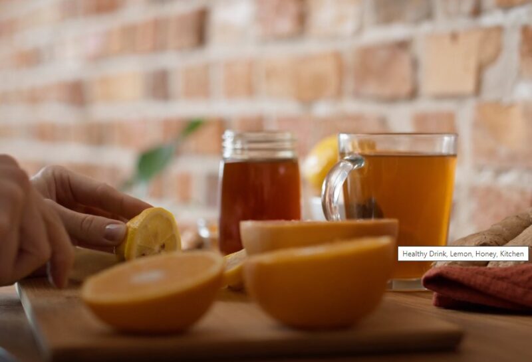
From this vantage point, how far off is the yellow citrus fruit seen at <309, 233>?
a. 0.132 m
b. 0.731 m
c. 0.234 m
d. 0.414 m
b
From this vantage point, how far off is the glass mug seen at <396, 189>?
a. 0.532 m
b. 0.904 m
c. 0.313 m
b
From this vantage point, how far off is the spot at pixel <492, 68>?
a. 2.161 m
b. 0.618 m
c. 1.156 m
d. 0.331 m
c
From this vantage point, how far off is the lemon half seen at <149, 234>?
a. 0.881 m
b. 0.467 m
a
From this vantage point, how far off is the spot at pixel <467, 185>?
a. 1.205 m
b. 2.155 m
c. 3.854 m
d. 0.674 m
a
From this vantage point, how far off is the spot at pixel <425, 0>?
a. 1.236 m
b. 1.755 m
a
